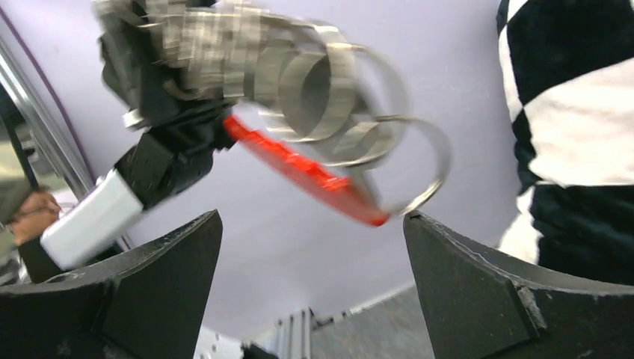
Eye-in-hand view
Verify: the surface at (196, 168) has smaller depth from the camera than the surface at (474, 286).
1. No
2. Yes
1.
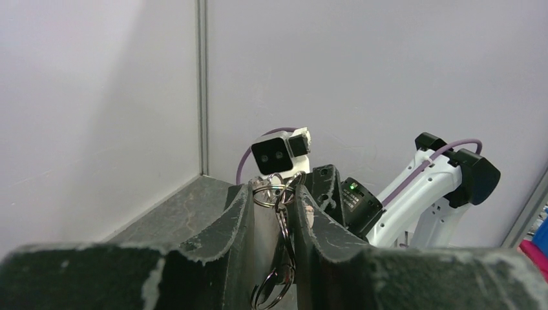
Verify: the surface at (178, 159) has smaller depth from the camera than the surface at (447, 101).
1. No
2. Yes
1.
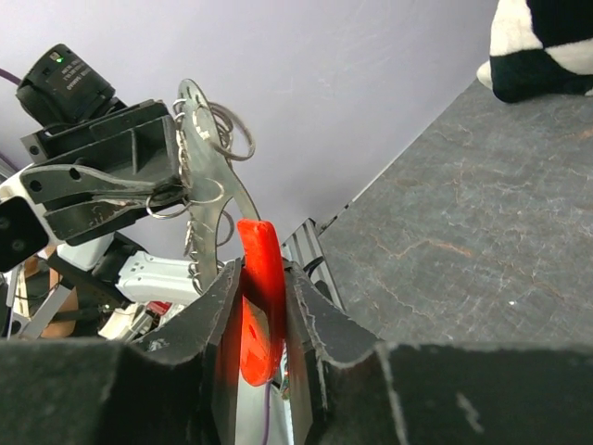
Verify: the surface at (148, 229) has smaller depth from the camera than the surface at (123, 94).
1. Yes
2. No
2.
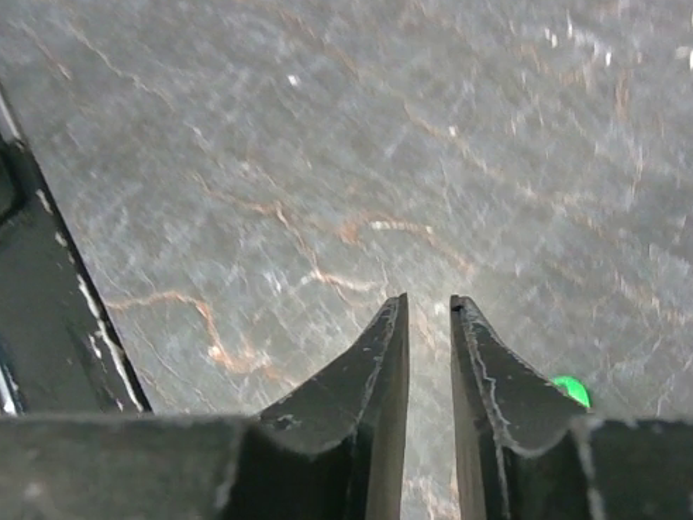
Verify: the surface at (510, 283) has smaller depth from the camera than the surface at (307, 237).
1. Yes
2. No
1.
